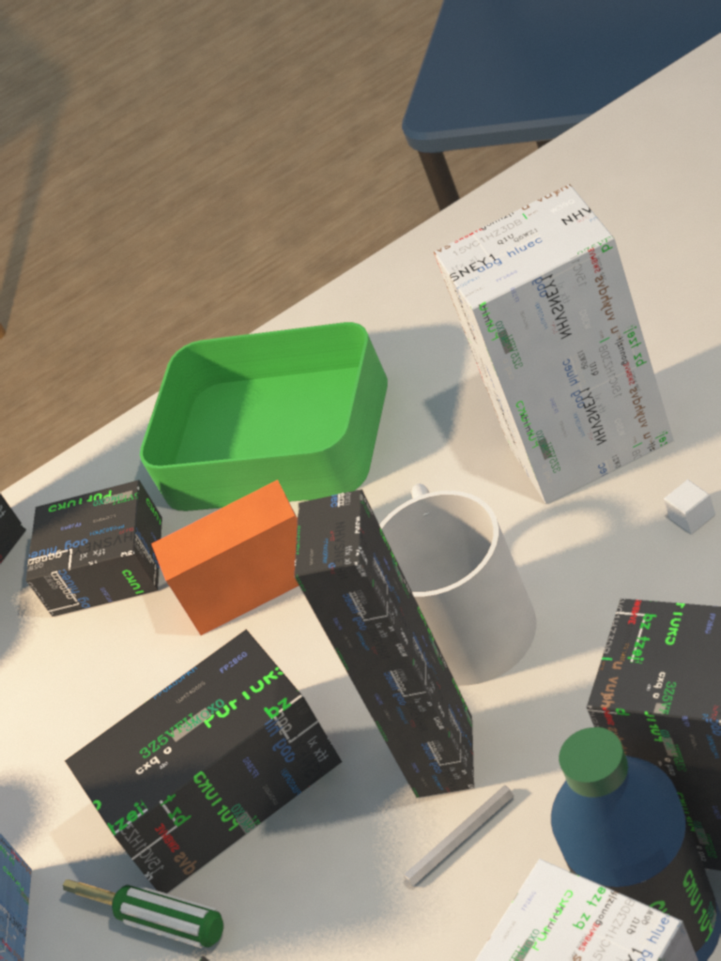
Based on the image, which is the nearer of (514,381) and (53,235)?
(514,381)

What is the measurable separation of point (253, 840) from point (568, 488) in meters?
0.30

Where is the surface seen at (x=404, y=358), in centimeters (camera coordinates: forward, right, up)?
(131.3, 3.2, 8.9)

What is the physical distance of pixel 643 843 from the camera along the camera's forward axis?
33.31 inches

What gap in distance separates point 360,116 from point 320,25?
31.5 cm

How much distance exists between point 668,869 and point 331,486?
443mm

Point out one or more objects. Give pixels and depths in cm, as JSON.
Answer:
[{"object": "box", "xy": [204, 761], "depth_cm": 103.1}]

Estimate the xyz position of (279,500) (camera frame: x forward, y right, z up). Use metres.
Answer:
(1.169, -0.052, -0.013)

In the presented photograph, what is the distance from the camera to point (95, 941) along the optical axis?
105.9 centimetres

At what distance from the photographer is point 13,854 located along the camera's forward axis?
3.572ft

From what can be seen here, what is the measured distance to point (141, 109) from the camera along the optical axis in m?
3.21

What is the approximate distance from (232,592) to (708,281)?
1.307 ft

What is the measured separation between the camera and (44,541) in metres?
1.24

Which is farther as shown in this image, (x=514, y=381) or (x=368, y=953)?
(x=514, y=381)

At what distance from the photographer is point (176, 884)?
3.491 feet

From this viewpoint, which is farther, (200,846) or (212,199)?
(212,199)

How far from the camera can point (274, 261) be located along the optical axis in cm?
278.7

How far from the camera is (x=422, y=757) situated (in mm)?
1022
